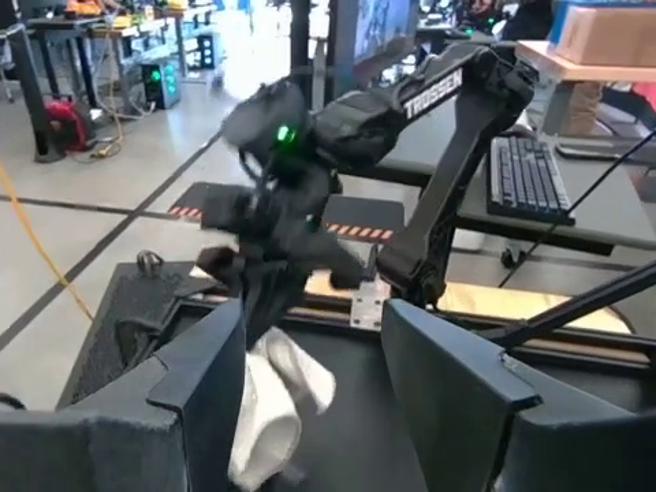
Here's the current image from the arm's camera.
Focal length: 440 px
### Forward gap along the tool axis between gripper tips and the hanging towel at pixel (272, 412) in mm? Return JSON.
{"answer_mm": 234}

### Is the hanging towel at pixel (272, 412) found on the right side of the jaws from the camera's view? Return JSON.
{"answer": false}

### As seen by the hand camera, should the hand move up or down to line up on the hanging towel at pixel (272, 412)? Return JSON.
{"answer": "down"}

